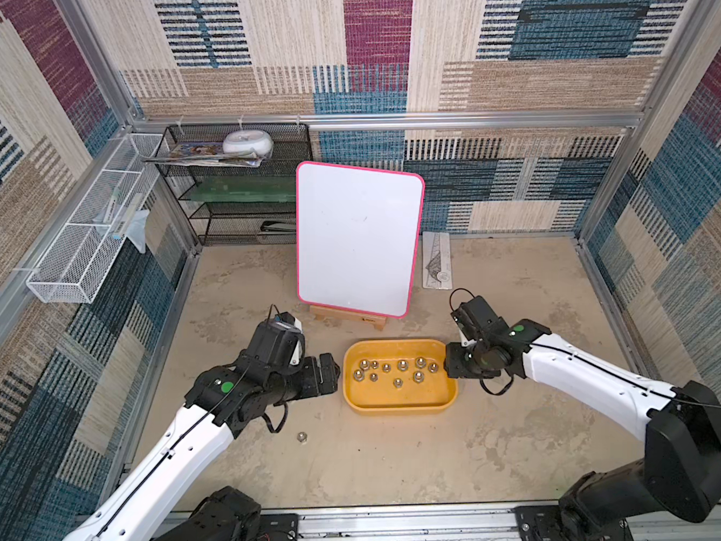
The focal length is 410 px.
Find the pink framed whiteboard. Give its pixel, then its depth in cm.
(355, 220), 90.8 cm
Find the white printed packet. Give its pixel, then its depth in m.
(437, 244), 1.204 m
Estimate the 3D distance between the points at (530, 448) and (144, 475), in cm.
72.1
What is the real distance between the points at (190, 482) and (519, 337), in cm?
47.5
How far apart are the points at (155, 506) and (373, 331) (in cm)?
65.6
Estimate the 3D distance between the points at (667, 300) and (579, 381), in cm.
57.3
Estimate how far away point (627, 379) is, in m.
0.495
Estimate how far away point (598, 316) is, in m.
1.062
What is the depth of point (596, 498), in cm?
60.6
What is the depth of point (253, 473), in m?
0.824
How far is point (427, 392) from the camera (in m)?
0.925
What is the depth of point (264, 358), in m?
0.560
